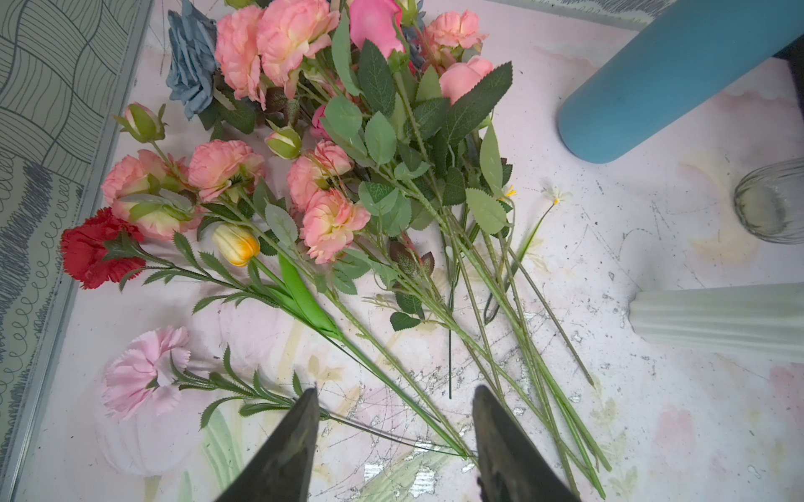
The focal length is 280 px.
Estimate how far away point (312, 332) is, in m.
0.293
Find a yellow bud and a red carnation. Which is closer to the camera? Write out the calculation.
Yellow bud: at (235, 243), depth ≈ 26.9 cm
Red carnation: at (93, 248), depth ≈ 23.9 cm
Depths: 23.9 < 26.9
Closer to the camera: red carnation
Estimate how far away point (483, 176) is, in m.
0.262
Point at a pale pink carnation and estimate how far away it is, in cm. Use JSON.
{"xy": [139, 374], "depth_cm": 22.8}
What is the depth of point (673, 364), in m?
0.339
